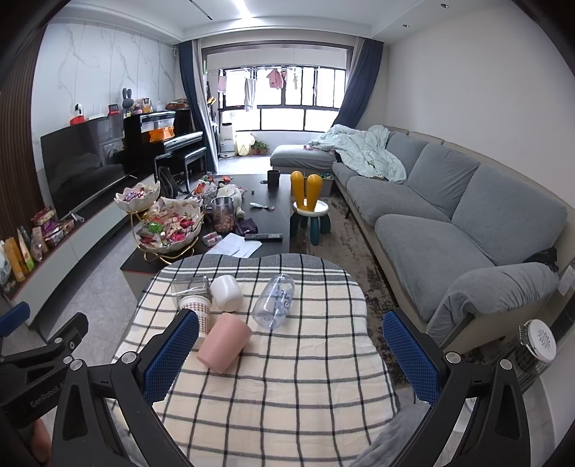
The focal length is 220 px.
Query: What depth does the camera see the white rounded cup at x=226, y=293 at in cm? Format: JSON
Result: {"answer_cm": 46.3}
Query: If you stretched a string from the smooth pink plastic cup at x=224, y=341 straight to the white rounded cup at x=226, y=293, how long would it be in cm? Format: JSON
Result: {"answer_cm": 12.6}
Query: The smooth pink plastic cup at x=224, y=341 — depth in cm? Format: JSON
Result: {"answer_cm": 36.0}
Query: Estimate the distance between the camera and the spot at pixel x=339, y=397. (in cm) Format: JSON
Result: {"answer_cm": 32.7}
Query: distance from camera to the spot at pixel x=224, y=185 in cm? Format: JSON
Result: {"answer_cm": 118.7}
